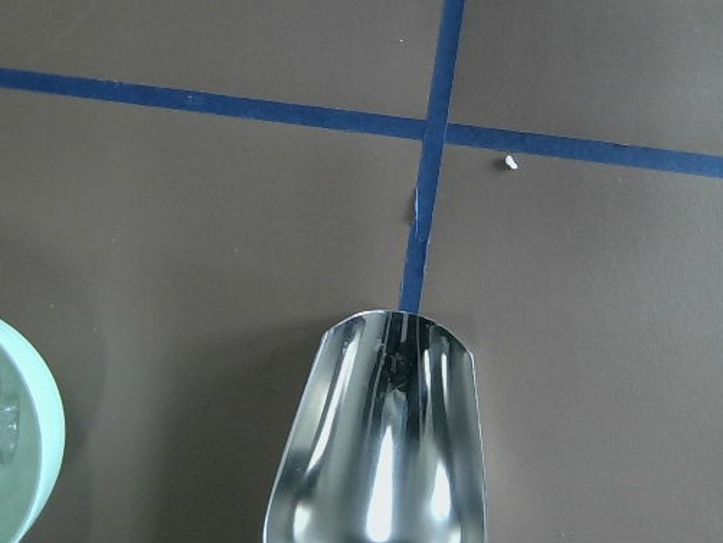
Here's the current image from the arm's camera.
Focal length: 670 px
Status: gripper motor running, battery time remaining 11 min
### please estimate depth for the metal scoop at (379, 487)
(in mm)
302 mm

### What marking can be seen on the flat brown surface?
Lines that look like tape cross each other on the surface.

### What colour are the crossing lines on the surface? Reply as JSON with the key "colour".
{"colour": "blue"}

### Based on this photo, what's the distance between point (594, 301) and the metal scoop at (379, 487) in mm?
134 mm

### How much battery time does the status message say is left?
The status message says 11 minutes of battery time remain.

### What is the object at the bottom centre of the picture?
A shiny metal scoop

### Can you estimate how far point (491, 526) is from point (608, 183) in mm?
176 mm

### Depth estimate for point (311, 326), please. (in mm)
331 mm

